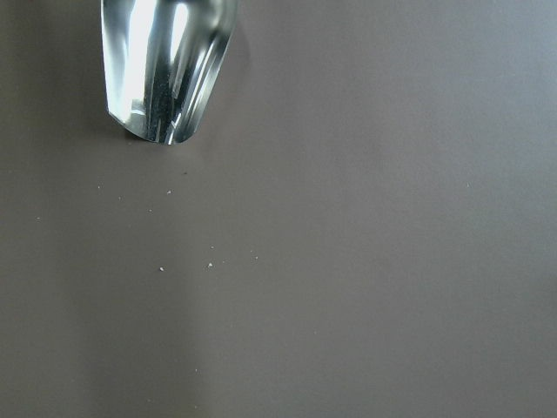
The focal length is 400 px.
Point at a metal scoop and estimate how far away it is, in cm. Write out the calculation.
Location: (163, 45)
Endpoints: (105, 72), (218, 72)
Apparent span = 218 − 105 = 113 px
Actual span ≈ 8.2 cm
Distance = focal length × actual span ÷ apparent span = 400 × 8.2 ÷ 113 = 29.0 cm
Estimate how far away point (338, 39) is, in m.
0.327
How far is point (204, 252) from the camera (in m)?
0.328
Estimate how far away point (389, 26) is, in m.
0.328
